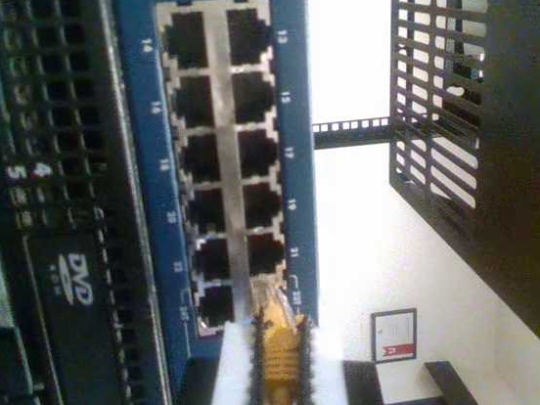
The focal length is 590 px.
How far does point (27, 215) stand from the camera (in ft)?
0.447

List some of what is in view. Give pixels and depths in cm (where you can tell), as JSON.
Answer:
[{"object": "blue switch", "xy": [296, 121], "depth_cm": 14.7}, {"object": "cable", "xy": [278, 360]}]

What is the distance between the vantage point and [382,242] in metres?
2.931

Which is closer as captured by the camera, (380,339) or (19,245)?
(19,245)

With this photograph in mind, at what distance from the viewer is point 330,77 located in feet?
6.060

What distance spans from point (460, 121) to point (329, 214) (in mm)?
2440

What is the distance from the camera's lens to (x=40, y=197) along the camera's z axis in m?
0.135

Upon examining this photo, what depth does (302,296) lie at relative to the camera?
16.5cm

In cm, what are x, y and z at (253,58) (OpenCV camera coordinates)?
(-0.4, -3.4, 14.1)

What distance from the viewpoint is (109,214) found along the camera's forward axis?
0.455 feet

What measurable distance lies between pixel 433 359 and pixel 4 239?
134.59 inches

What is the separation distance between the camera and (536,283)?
331 millimetres

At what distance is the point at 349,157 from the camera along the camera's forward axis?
9.076ft

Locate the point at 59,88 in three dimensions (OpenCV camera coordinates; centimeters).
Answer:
(-4.4, -2.4, 12.8)

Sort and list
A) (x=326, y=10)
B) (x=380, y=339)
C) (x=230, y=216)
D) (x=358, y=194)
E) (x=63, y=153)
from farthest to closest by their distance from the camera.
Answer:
(x=380, y=339) > (x=358, y=194) > (x=326, y=10) > (x=230, y=216) > (x=63, y=153)

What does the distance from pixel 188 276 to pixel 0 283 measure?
1.73 inches

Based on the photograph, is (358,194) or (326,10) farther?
(358,194)

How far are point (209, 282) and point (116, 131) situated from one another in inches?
1.94
